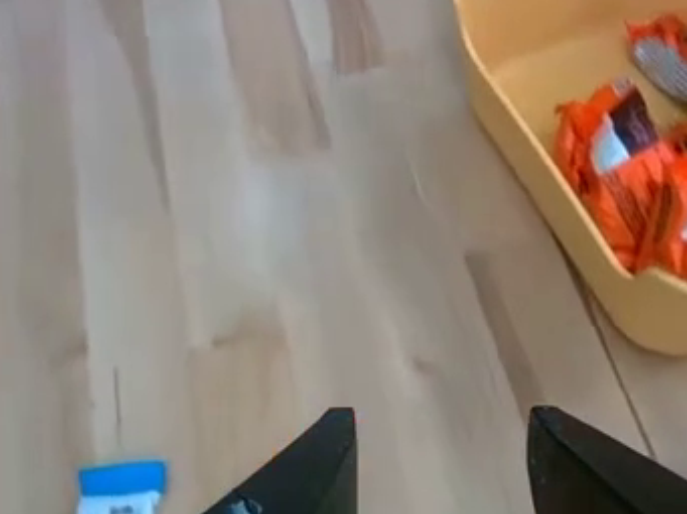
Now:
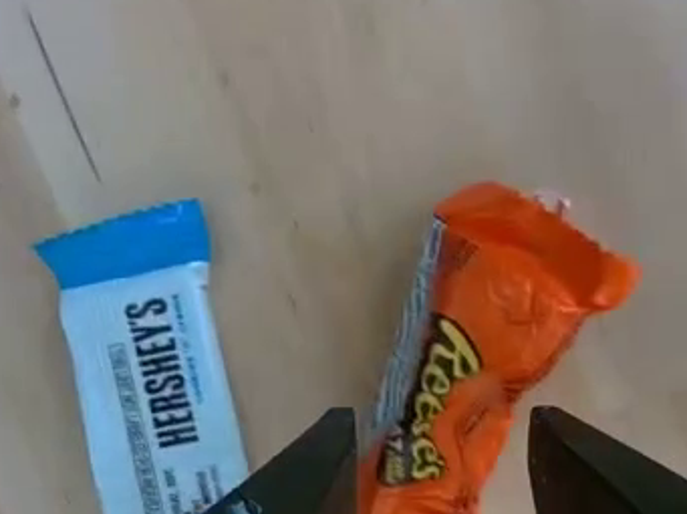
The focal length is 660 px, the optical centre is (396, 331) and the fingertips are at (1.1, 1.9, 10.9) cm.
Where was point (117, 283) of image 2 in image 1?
[111, 497]
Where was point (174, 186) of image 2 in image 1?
[155, 455]
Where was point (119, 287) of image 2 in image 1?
[112, 499]
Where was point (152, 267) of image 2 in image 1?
[131, 491]
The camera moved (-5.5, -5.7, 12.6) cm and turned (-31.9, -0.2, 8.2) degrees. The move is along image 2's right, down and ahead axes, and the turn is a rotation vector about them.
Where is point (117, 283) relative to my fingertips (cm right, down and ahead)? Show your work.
Match in image 1: (111, 497)
Lens distortion: small
With the camera's turn undone = (111, 497) rotated by (31.9, 0.2, -8.2) degrees = (113, 161)
Shift in y = 161 - 283 = -122 px
Pixels from centre = 161 - 331 = -170 px
Depth = (focal length * move down - pixels from centre * move ahead) / shift = (660 * (-5.7) - (-170) * 12.6) / (-122) = (-3762 - (-2142)) / (-122) = -1620 / (-122) = 13.3 cm
Right of the camera = (x - centre x) * depth / focal length = (117 - 396) * 13.3 / 660 = -5.6 cm
Down from the camera = (y - centre y) * depth / focal length = (283 - 331) * 13.3 / 660 = -1.0 cm
From the fingertips = (right, down, depth) - fingertips = (-5.6, -1.0, 13.3) - (1.1, 1.9, 10.9) = (-6.7, -2.9, 2.4) cm
Would closing now pinch that exact spot? no
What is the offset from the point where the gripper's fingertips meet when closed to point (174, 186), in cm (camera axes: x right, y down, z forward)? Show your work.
Match in image 1: (155, 455)
Lens distortion: small
With the camera's turn undone = (155, 455) rotated by (31.9, 0.2, -8.2) degrees = (142, 112)
Shift in y = 112 - 186 = -74 px
Pixels from centre = 112 - 331 = -219 px
Depth = (focal length * move down - pixels from centre * move ahead) / shift = (660 * (-5.7) - (-219) * 12.6) / (-74) = (-3762 - (-2759.4)) / (-74) = -1002.6 / (-74) = 13.5 cm
Right of the camera = (x - centre x) * depth / focal length = (174 - 396) * 13.5 / 660 = -4.5 cm
Down from the camera = (y - centre y) * depth / focal length = (186 - 331) * 13.5 / 660 = -3.0 cm
From the fingertips = (right, down, depth) - fingertips = (-4.5, -3.0, 13.5) - (1.1, 1.9, 10.9) = (-5.6, -4.9, 2.6) cm
Would closing now pinch that exact spot? no
